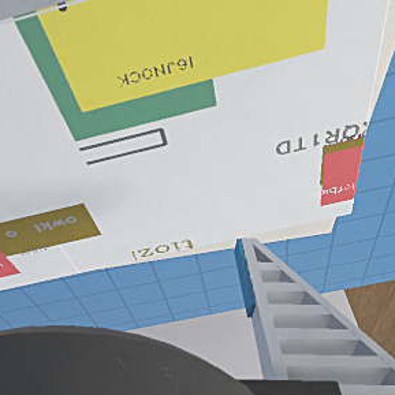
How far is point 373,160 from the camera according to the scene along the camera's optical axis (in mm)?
289

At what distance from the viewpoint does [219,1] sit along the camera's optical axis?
0.13 meters

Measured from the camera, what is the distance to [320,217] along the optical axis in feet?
0.74

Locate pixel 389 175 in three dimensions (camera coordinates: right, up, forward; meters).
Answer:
(0.109, 0.013, 0.304)

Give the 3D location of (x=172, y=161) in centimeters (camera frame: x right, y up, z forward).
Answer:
(-0.9, 1.2, 17.7)

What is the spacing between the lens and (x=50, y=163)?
166 mm

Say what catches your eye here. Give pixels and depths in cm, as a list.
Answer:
- box [55, 101]: 14.5 cm

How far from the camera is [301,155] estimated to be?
18.8 cm

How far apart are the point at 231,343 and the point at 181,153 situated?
0.52m

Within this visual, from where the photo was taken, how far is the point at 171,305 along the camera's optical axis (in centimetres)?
39.7

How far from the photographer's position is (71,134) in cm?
15.7

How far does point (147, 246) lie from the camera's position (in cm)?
22.0
